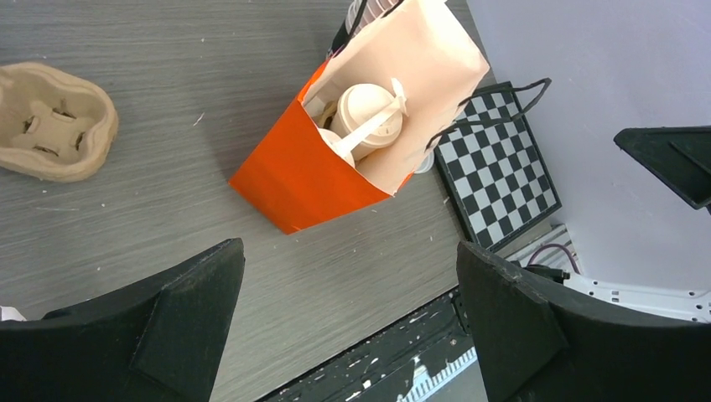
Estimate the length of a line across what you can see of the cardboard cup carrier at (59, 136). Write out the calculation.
Real span ~ 11.2 cm
Edges: (59, 69), (59, 181)
Span in the image = 181 - 69 = 112 px
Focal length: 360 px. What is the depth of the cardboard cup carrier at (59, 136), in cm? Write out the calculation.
Depth = focal length * real span / span in the image = 360 * 11.2 / 112 = 36.0 cm
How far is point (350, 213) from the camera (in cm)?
57.9
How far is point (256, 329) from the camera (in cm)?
47.3
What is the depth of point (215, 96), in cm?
51.1
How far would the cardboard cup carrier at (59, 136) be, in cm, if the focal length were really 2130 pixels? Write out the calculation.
Depth = focal length * real span / span in the image = 2130 * 11.2 / 112 = 213.0 cm
